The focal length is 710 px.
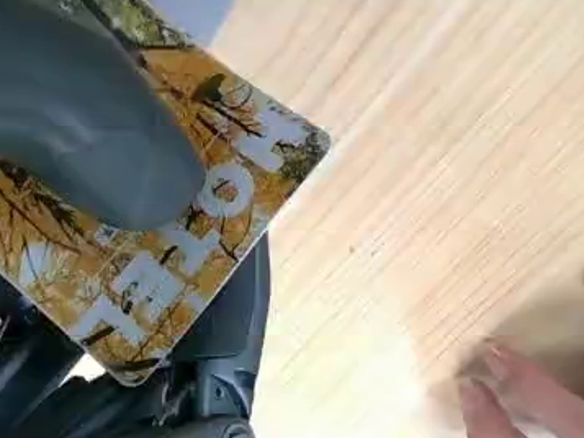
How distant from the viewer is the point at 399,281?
28.4cm

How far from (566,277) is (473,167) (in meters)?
0.081

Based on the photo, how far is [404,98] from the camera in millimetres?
234

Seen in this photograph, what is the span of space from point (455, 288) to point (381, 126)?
0.292 ft

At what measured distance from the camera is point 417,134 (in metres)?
0.244

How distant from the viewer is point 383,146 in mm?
243

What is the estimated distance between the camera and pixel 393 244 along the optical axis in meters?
0.271

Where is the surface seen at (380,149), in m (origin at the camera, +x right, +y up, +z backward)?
(0.028, 0.022, -0.243)

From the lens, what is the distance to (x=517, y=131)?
10.00 inches

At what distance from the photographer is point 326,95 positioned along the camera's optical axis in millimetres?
224

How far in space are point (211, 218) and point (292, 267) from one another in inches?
5.86

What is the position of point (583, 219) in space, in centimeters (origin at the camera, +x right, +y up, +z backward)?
(10.9, -0.1, -28.9)

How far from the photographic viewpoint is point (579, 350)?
1.122 ft
